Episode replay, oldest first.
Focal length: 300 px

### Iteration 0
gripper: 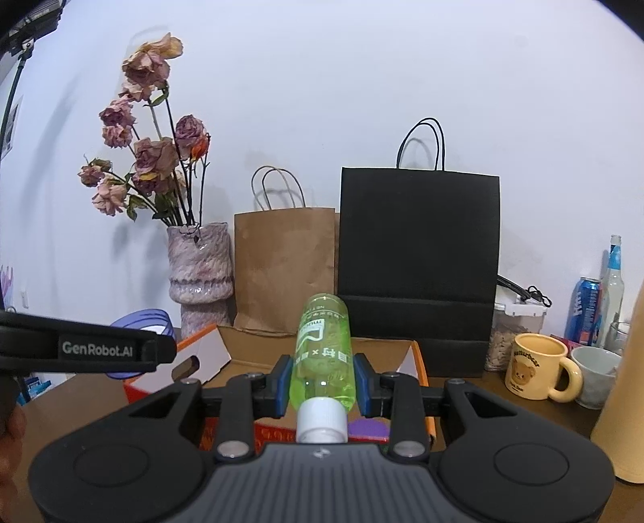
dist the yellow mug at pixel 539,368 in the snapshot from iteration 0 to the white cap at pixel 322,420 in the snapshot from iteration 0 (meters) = 0.400

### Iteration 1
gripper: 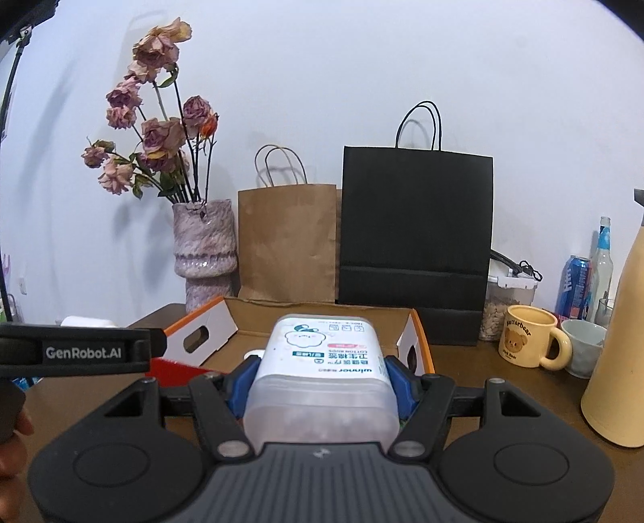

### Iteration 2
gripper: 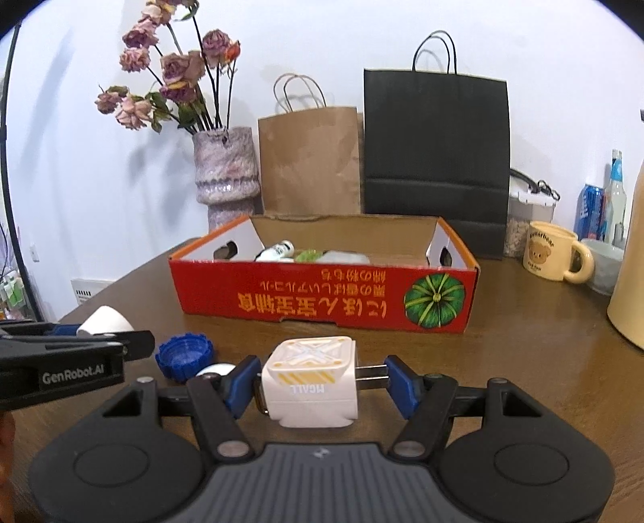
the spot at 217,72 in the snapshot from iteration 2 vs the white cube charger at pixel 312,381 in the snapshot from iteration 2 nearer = white cube charger at pixel 312,381 in the snapshot from iteration 2

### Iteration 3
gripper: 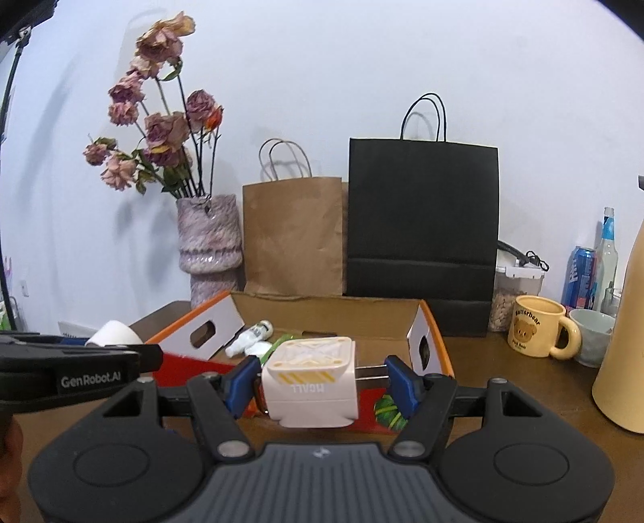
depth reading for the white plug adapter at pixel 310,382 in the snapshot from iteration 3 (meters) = 0.117
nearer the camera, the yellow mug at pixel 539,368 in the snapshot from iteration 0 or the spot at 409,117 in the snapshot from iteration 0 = yellow mug at pixel 539,368 in the snapshot from iteration 0
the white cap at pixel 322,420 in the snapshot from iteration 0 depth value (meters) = 0.100
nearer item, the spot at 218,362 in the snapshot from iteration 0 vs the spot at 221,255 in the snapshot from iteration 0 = spot at 218,362 in the snapshot from iteration 0
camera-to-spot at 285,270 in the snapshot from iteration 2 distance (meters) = 0.282
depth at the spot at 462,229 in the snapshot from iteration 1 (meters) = 0.438
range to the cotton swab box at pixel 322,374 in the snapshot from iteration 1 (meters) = 0.114
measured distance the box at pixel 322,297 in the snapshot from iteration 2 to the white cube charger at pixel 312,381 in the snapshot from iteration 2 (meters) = 0.176
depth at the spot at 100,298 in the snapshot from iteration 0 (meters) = 0.756
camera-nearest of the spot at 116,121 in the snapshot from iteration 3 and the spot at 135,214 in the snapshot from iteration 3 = spot at 116,121 in the snapshot from iteration 3
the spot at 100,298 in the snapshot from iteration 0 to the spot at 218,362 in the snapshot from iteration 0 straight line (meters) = 0.616
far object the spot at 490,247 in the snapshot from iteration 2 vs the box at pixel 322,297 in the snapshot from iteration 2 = spot at 490,247 in the snapshot from iteration 2
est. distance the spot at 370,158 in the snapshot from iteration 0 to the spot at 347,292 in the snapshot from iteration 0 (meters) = 0.262
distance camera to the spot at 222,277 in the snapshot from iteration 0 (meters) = 0.547
